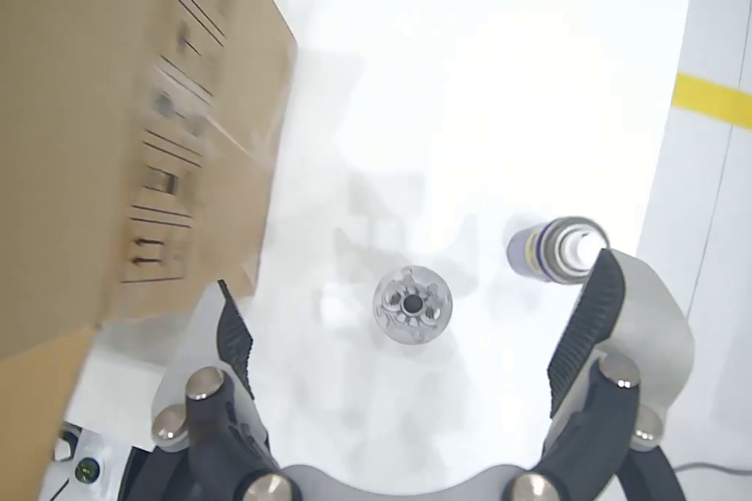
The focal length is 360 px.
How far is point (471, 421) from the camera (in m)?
0.321
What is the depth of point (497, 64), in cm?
32.0
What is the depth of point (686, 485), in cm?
86.9
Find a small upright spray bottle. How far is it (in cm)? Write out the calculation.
Position in the image: (551, 251)
Opposite edges: (555, 283), (559, 218)
Size in the image = sqrt((559 - 555)^2 + (283 - 218)^2) = 65 px
Physical size: about 4.4 cm
Distance from the camera = focal length * physical size / size in the image = 360 * 4.4 / 65 = 24.4 cm
